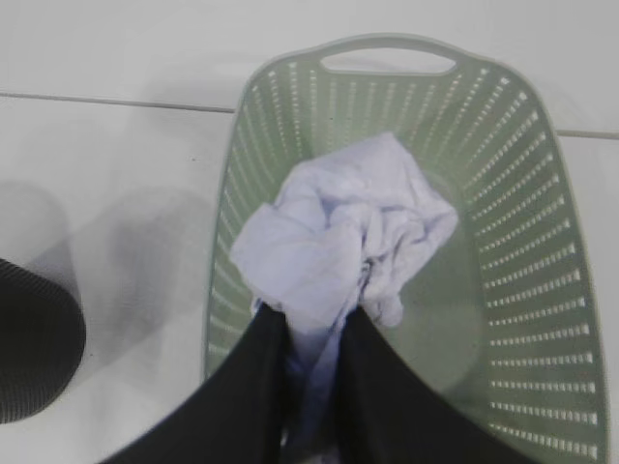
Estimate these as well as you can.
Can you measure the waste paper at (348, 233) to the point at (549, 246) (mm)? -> Approx. 158 mm
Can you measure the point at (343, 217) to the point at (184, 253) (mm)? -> Approx. 208 mm
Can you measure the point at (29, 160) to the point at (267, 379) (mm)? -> Approx. 299 mm
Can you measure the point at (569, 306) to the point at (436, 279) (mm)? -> Approx. 86 mm
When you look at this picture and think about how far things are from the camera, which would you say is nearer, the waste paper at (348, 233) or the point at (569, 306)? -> The waste paper at (348, 233)
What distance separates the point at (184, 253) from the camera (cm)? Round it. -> Approx. 29 cm
